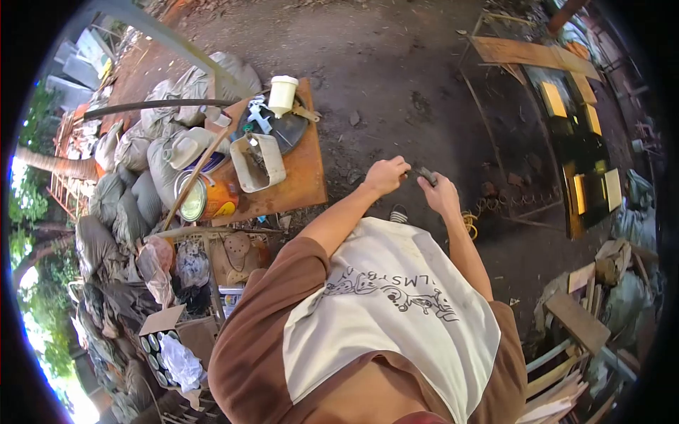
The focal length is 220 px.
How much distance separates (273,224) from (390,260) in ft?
4.385

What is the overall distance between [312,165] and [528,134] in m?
1.871

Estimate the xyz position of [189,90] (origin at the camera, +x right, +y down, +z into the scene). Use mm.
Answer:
(-1446, -1258, 1393)

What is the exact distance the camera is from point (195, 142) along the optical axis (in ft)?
1.928

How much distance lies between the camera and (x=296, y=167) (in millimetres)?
756

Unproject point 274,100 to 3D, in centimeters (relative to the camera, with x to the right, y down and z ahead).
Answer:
(-24.3, -43.9, 66.6)

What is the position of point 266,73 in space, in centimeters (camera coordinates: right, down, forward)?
(-74.0, -147.3, 167.9)

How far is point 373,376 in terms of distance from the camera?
6.98 inches

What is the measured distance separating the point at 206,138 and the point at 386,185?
2.058 ft

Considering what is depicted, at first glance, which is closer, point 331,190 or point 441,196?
point 441,196

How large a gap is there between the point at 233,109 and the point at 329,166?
873 mm

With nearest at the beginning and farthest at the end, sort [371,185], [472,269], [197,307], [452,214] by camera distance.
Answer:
[472,269] → [452,214] → [371,185] → [197,307]

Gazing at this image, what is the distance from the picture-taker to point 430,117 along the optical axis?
4.594 ft

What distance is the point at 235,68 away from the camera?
142.7cm

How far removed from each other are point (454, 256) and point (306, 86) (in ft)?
2.594

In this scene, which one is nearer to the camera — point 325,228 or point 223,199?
point 325,228

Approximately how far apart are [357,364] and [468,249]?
13.71 inches

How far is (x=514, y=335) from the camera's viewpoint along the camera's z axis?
24.6cm

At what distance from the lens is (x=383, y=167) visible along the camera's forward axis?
513mm

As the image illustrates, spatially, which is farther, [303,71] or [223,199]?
[303,71]

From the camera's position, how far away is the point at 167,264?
609 mm

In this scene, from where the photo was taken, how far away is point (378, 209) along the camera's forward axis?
1435mm

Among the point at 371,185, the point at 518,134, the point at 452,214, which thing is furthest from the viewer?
the point at 518,134
